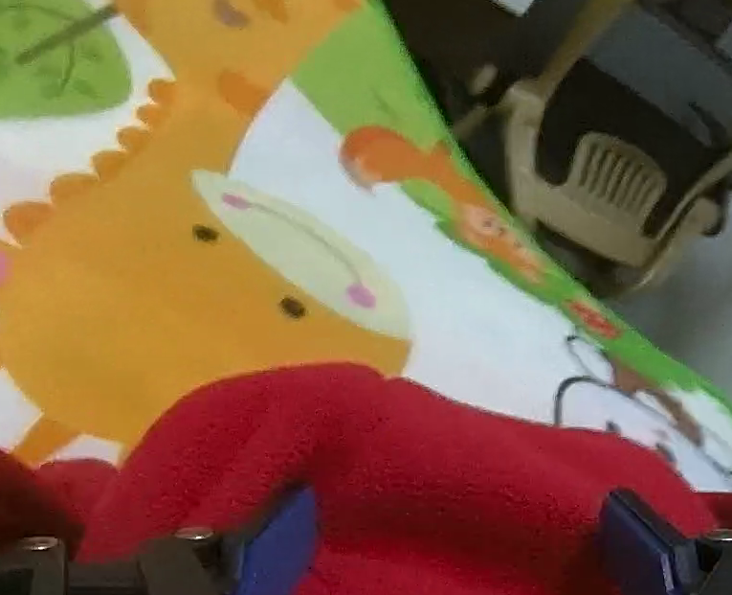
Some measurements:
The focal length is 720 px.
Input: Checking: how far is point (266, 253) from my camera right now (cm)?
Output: 37.6 cm from the camera.
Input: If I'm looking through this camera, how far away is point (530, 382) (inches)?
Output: Maybe 16.1 in.
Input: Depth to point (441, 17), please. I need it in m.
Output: Its depth is about 1.342 m.
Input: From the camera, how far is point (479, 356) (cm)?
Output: Close to 40.1 cm.
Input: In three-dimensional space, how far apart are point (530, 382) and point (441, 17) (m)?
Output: Looks like 1.113 m.
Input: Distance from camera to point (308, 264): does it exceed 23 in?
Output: no
